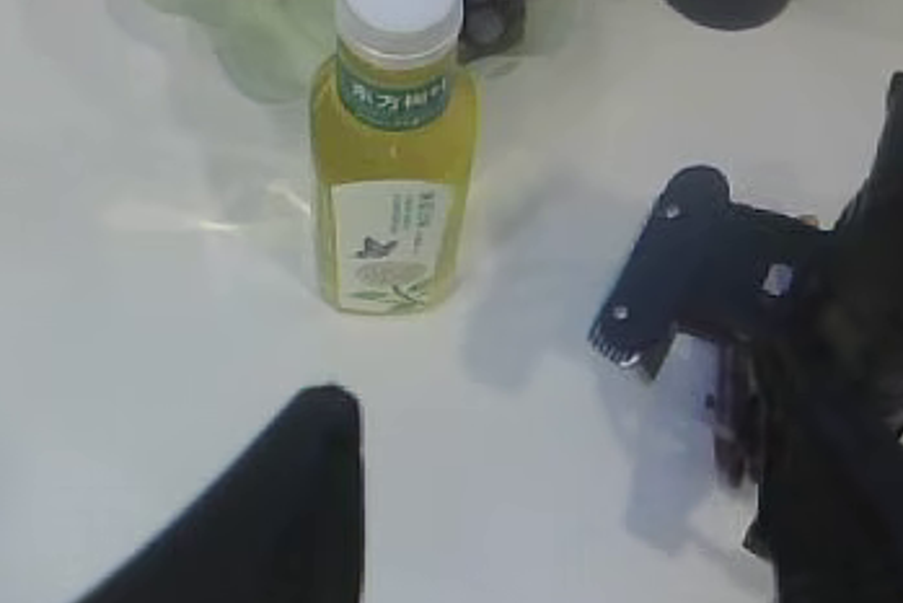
the bottle lateral side vs the fingertips	left
forward gap from the jaw tips along the gripper's pointing direction to the bottle (centimeters)	31
